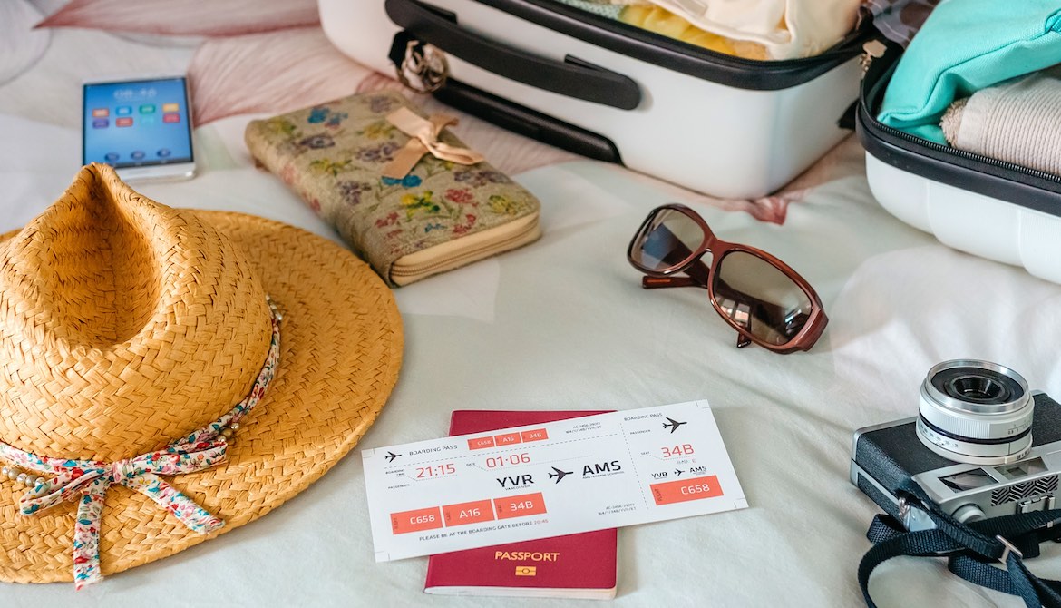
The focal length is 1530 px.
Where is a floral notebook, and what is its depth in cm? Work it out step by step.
Pixel: (393, 205)
Edges: (253, 122), (530, 241)
Span in pixels = √((530 − 253)² + (241 − 122)²) = 301 px
Real span ≈ 20.6 cm
Depth = focal length × real span ÷ span in pixels = 1530 × 20.6 ÷ 301 = 104.7 cm
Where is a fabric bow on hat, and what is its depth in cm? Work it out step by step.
Pixel: (130, 477)
Edges: (24, 514), (223, 458)
Span in pixels = √((223 − 24)² + (514 − 458)²) = 207 px
Real span ≈ 11.2 cm
Depth = focal length × real span ÷ span in pixels = 1530 × 11.2 ÷ 207 = 82.8 cm
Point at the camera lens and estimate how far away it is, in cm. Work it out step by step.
Pixel: (975, 413)
Edges: (921, 393), (1030, 433)
Span in pixels = √((1030 − 921)² + (433 − 393)²) = 116 px
Real span ≈ 6.2 cm
Depth = focal length × real span ÷ span in pixels = 1530 × 6.2 ÷ 116 = 81.8 cm
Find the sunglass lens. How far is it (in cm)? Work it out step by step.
Pixel: (761, 297)
Edges: (718, 263), (799, 330)
Span in pixels = √((799 − 718)² + (330 − 263)²) = 105 px
Real span ≈ 6.5 cm
Depth = focal length × real span ÷ span in pixels = 1530 × 6.5 ÷ 105 = 94.7 cm
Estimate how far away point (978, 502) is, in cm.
80.1
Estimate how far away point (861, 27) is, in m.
1.054
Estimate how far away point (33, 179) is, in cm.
110.1
